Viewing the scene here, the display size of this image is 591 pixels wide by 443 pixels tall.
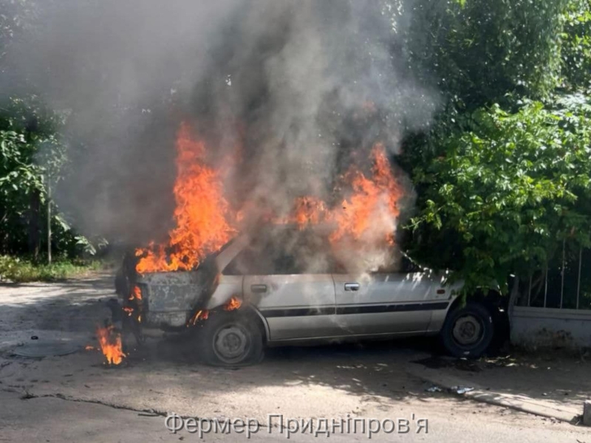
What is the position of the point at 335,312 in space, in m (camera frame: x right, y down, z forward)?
(0.45, 1.03, 7.95)

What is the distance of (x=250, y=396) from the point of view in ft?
21.9

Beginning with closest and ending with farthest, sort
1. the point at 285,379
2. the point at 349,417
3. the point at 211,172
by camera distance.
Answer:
the point at 349,417 → the point at 285,379 → the point at 211,172

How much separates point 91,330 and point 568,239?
631cm

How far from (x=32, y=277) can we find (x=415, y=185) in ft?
34.3

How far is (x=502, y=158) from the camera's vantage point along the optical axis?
25.6ft

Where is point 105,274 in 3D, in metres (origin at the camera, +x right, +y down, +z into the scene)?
(-4.99, 1.39, 18.48)

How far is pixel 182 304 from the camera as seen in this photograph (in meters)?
7.55

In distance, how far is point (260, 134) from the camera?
9.02m

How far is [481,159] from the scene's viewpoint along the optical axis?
26.0 ft

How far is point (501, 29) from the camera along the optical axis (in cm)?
926

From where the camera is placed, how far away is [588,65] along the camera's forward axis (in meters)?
10.5

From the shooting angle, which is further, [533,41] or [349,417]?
[533,41]

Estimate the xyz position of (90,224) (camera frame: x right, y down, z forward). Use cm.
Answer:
(-526, 7, 1809)

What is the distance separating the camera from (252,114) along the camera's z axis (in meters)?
9.06

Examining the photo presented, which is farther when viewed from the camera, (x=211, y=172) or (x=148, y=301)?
(x=211, y=172)

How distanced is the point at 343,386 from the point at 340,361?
1.01 meters

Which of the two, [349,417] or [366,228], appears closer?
[349,417]

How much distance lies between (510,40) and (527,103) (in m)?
0.97

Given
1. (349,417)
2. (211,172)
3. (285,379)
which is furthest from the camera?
(211,172)

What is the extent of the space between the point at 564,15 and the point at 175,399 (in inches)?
287

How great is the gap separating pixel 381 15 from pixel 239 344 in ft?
13.7

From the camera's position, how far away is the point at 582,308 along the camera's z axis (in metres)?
8.59
